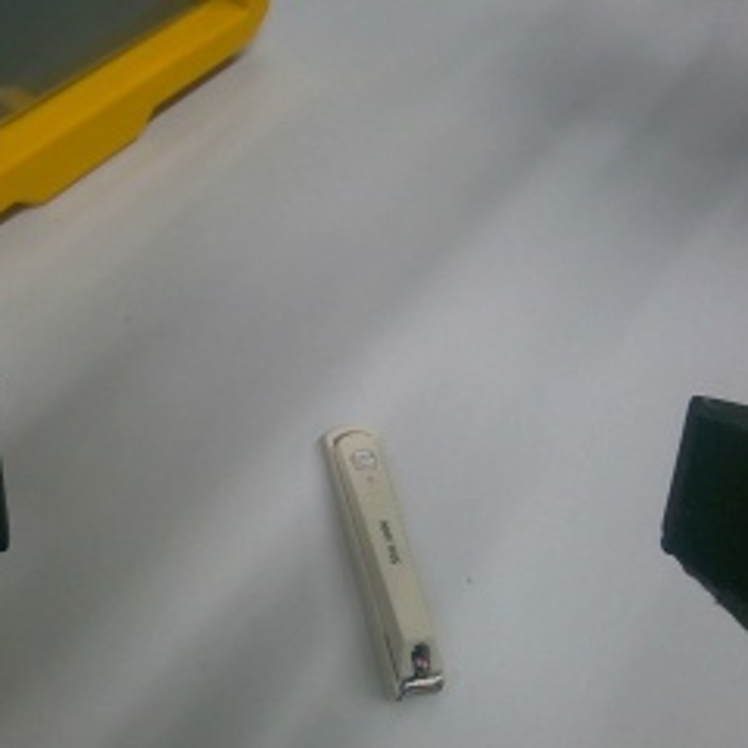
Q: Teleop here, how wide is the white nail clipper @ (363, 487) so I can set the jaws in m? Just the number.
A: 0.013
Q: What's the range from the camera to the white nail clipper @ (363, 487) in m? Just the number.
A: 0.183
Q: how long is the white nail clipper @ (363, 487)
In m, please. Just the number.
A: 0.070
